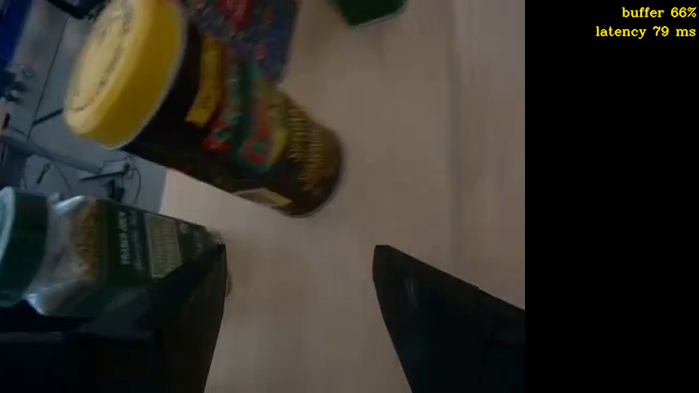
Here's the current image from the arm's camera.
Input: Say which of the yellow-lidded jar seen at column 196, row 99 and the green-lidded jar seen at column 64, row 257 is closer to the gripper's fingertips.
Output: the yellow-lidded jar
